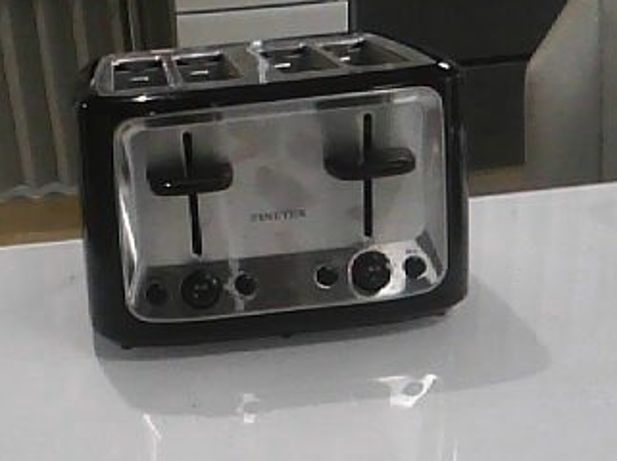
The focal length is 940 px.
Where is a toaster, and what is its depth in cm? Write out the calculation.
Location: (277, 191)
Endpoints: (83, 202), (464, 173)
Size in pixels = sqrt((464 - 83)^2 + (202 - 173)^2) = 382 px
Real size: about 24.9 cm
Depth = focal length * real size / size in pixels = 940 * 24.9 / 382 = 61.3 cm
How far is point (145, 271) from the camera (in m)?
0.63
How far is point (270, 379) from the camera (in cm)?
60.5
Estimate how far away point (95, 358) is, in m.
0.66
